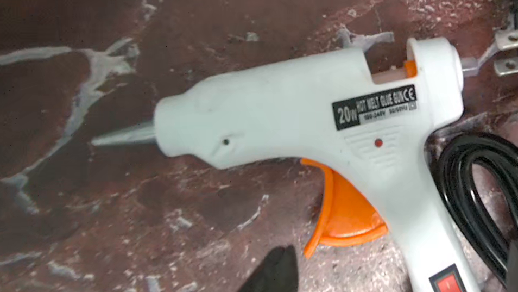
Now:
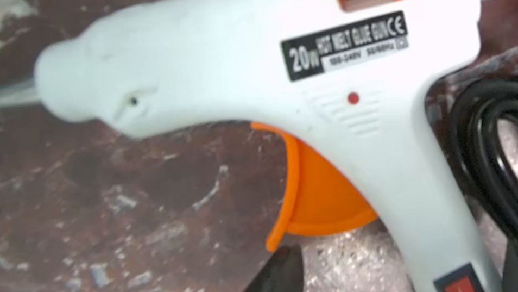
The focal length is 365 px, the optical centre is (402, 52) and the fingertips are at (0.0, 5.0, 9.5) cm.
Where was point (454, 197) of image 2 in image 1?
[445, 216]
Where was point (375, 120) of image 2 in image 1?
[392, 159]
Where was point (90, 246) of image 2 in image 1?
[149, 260]
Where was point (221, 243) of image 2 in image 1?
[257, 257]
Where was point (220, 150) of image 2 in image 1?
[264, 182]
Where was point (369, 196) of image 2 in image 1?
[384, 215]
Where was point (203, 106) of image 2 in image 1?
[275, 146]
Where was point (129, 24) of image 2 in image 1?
[226, 86]
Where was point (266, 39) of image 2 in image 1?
[322, 100]
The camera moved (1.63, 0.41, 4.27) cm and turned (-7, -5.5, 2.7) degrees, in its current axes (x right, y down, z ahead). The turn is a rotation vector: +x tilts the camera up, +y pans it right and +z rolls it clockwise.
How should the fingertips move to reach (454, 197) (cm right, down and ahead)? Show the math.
Match in image 1: (445, 216)
Lens distortion: small, but non-square pixels can throw off triangulation
Estimated depth ≈ 9.2 cm
Right of the camera ≈ 1.3 cm
Down from the camera ≈ 3.4 cm
From the fingertips = (right, down, depth) − fingertips = (1.3, 3.4, 9.2) − (0.0, 5.0, 9.5) = (1.3, -1.6, -0.3) cm
Would closing now pinch that exact spot? maybe
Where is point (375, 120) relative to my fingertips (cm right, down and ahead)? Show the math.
Match in image 1: (392, 159)
Lens distortion: small
Corrected for the turn = (392, 159) rotated by (7, 5.5, -2.7) degrees = (431, 112)
Parallax in x = 431 − 375 = 56 px
Pixels from centre = 431 − 402 = 29 px
Depth = (focal length × move right − pixels from centre × move ahead) ÷ parallax = (365 × 1.63 − 29 × 4.27) ÷ 56 = (594.95 − 123.83) ÷ 56 = 471.12 ÷ 56 = 8.4 cm
Right of the camera = (x − centre x) × depth ÷ focal length = (375 − 402) × 8.4 ÷ 365 = -0.6 cm
Down from the camera = (y − centre y) × depth ÷ focal length = (120 − 52) × 8.4 ÷ 365 = 1.6 cm
From the fingertips = (right, down, depth) − fingertips = (-0.6, 1.6, 8.4) − (0.0, 5.0, 9.5) = (-0.6, -3.4, -1.1) cm
Would closing now pinch that exact spot? no
